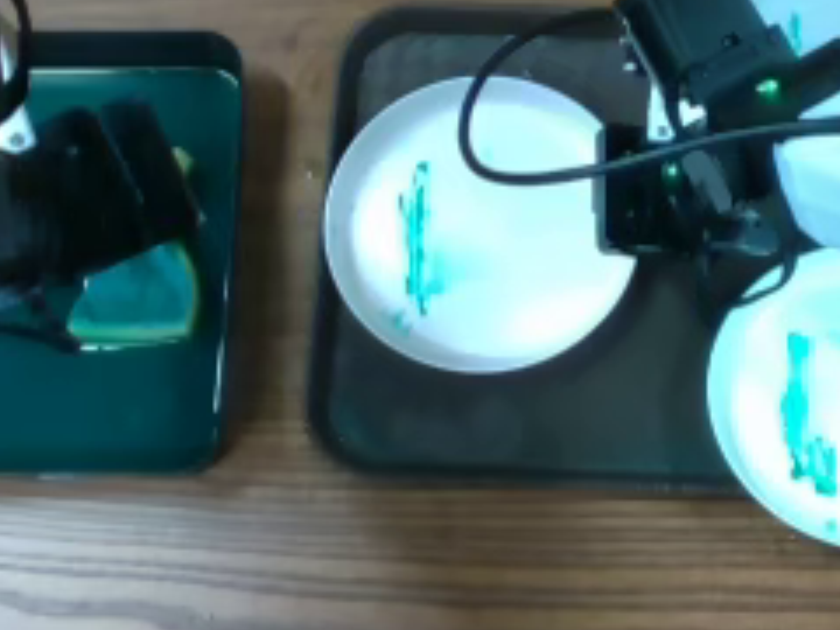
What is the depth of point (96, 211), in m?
0.692
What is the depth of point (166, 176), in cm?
71.3
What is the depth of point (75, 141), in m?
0.691
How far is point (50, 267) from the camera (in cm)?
68.4
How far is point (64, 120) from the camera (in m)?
0.691
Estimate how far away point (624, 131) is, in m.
0.842
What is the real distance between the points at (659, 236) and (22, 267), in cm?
33.2
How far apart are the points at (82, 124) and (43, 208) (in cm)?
5.8
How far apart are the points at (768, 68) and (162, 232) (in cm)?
28.4
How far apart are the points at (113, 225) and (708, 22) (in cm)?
28.0
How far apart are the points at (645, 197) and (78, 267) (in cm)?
29.4
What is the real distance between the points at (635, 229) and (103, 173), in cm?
27.6
